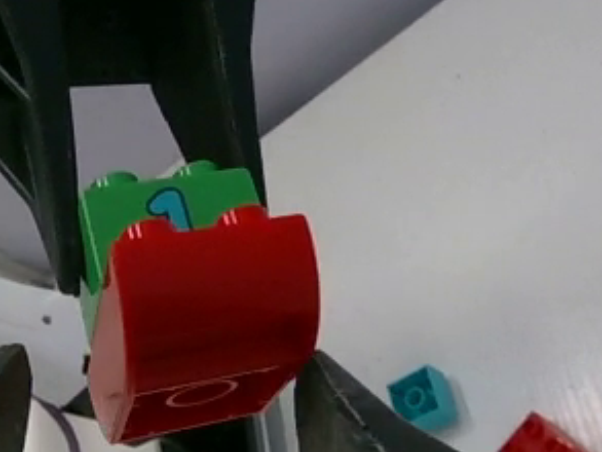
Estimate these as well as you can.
| sensor-to-point at <346, 194> distance | 65 centimetres. |
| the point at <598, 70> camera distance | 55 centimetres. |
| the point at <40, 15> vs the point at <502, 381> nearer camera | The point at <40, 15>. |
| distance camera to the point at <485, 268> | 53 centimetres. |
